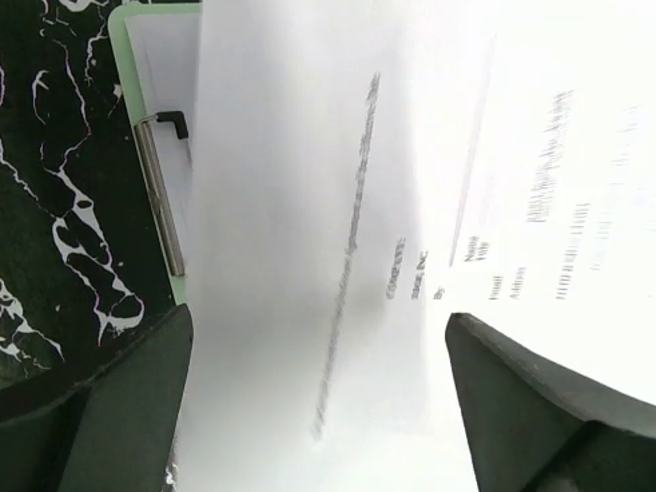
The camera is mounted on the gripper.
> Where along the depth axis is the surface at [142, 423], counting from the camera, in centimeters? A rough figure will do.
approximately 11 centimeters
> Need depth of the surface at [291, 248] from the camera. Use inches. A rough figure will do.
approximately 6 inches
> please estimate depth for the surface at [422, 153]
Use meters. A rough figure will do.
approximately 0.17 meters
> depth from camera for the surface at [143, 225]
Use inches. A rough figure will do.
approximately 12 inches
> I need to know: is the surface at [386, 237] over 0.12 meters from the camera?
yes
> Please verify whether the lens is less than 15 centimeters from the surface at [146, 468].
yes
